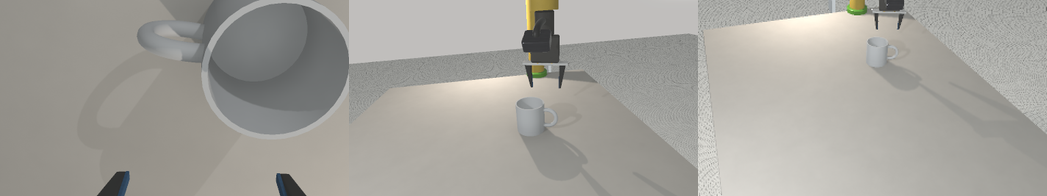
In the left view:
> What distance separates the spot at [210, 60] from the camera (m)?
0.223 meters
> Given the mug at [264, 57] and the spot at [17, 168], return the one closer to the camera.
the mug at [264, 57]
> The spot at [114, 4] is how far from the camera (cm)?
23.2 centimeters
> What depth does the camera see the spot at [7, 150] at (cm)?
28.9 centimeters
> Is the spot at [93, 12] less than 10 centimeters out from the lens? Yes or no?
no
